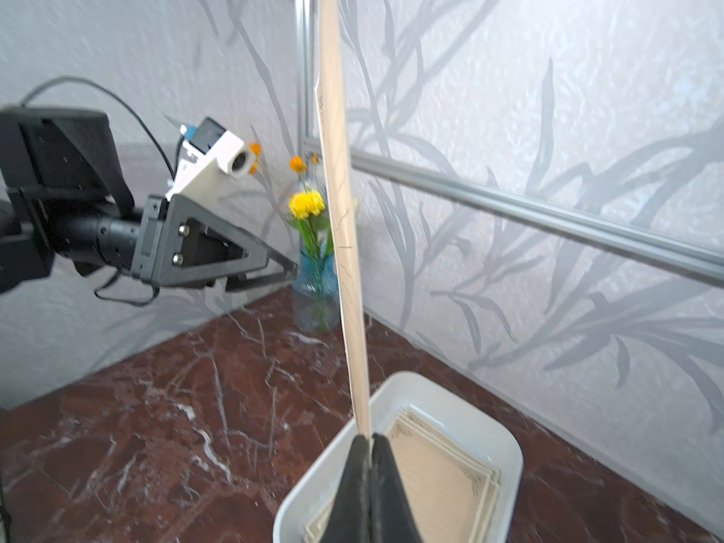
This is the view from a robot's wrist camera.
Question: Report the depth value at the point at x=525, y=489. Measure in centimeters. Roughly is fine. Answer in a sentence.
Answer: The distance between the lens and the point at x=525, y=489 is 51 cm.

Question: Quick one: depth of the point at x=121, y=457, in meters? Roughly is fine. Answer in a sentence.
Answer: Looking through the camera, the point at x=121, y=457 is about 0.50 m away.

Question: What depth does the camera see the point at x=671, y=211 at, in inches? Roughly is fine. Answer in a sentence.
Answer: Relative to the camera, the point at x=671, y=211 sits at a depth of 17 in.

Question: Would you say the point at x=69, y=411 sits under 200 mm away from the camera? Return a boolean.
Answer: False

